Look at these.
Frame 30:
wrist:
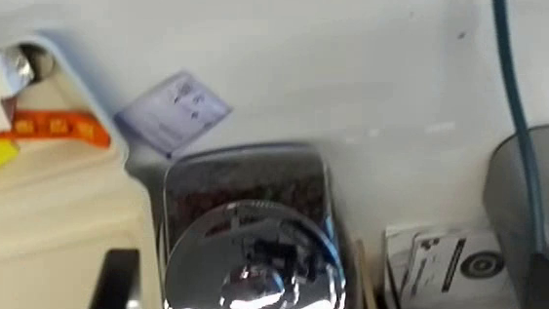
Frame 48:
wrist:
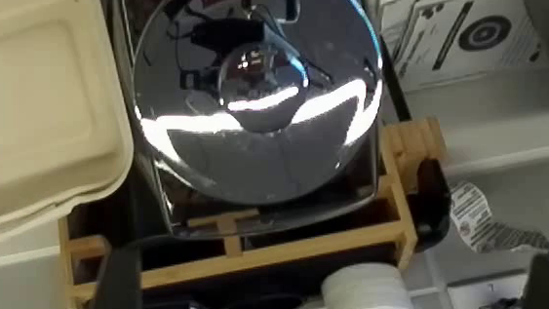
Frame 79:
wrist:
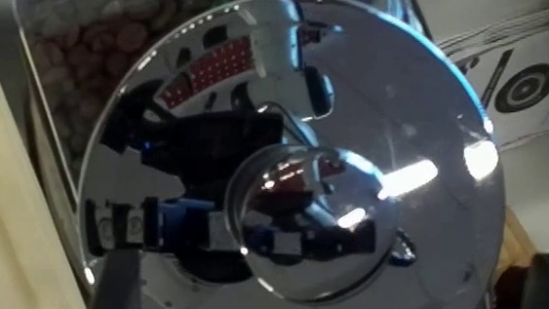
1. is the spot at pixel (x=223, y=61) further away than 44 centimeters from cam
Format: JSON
{"value": false}
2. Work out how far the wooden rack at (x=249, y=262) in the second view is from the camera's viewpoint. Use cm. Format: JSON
{"value_cm": 50.6}
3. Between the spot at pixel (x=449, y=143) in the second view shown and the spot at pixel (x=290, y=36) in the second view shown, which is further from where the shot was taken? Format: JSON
{"value": "spot at pixel (x=449, y=143) in the second view shown"}
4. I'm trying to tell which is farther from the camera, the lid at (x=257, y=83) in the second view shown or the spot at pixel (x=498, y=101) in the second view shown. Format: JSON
{"value": "spot at pixel (x=498, y=101) in the second view shown"}
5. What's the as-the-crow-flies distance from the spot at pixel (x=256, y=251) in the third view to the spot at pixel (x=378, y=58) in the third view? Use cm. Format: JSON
{"value_cm": 6.7}
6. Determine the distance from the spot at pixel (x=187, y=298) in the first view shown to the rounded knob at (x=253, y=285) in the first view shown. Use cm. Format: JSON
{"value_cm": 4.7}
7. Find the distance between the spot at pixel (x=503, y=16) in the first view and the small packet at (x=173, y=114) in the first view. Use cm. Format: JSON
{"value_cm": 25.1}
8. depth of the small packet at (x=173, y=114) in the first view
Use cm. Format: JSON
{"value_cm": 57.5}
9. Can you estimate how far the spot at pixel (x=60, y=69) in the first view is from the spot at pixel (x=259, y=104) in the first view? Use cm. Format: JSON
{"value_cm": 15.9}
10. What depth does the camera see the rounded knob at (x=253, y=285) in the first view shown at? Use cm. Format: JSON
{"value_cm": 49.3}
